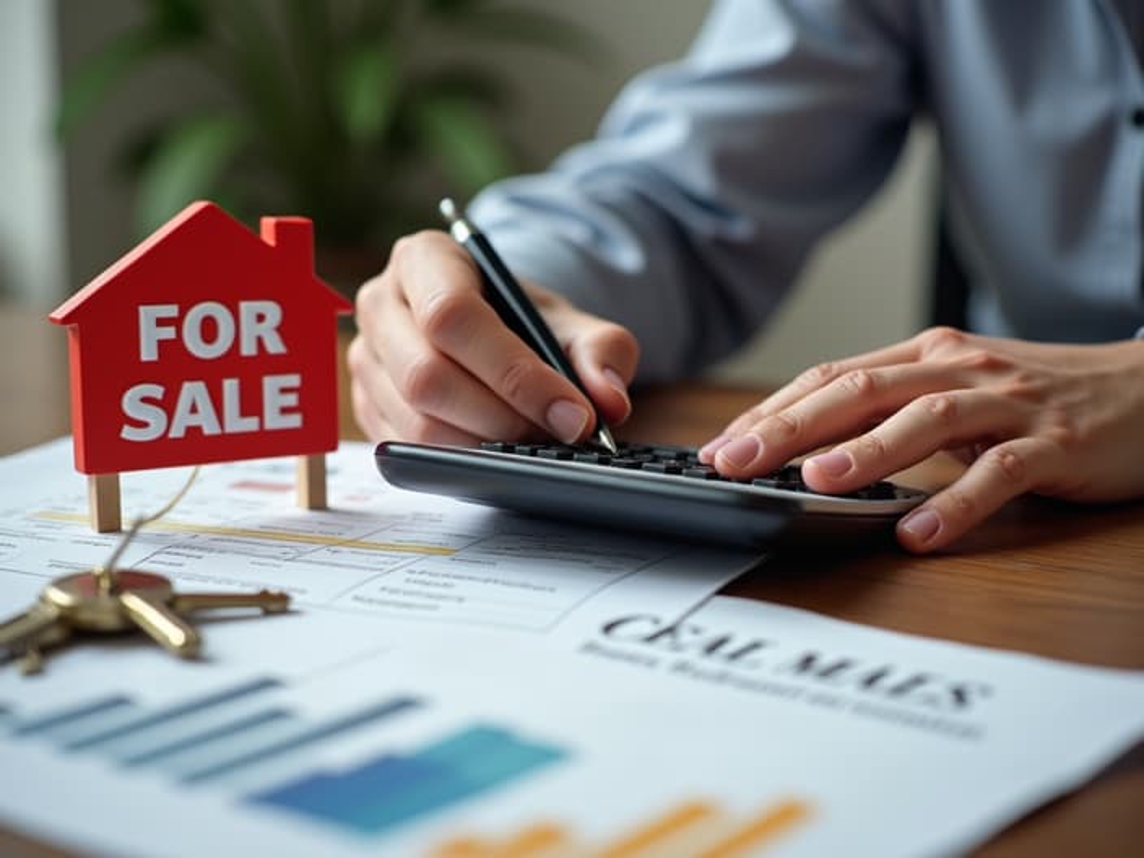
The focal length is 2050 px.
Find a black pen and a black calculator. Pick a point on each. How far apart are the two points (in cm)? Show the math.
Black pen: at (517, 306), depth: about 70.8 cm
Black calculator: at (642, 489), depth: about 57.5 cm
Gap in the image plane: about 7.1 cm
Depth gap = 70.8 - 57.5 = 13.3 cm
Distance = sqrt(gap in the image plane^2 + depth gap^2) = sqrt(7.1^2 + 13.3^2) = 15.1 cm
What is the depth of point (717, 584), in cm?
57.7
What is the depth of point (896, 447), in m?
0.622
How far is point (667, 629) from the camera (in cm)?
54.0
